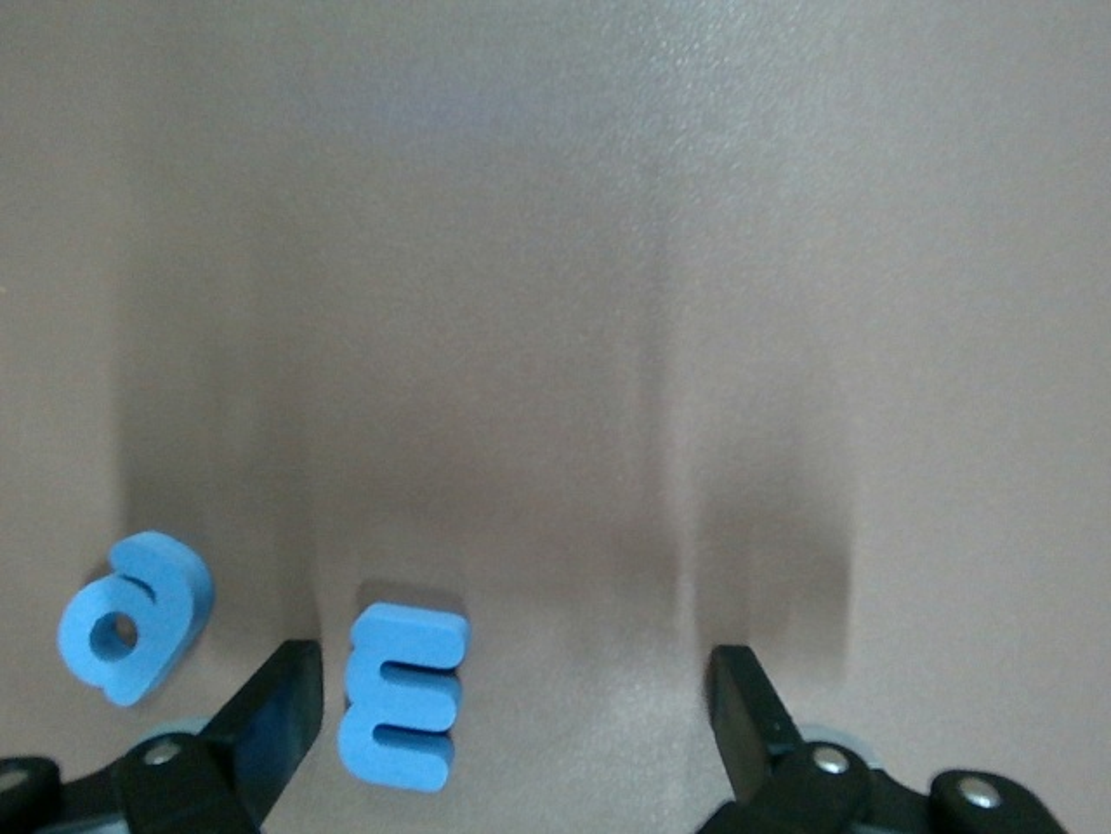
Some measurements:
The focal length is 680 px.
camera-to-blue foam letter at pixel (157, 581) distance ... 14 centimetres
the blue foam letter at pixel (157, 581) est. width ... 2 centimetres
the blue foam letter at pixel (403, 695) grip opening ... 2 centimetres
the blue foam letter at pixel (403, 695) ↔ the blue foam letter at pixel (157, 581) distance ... 6 centimetres
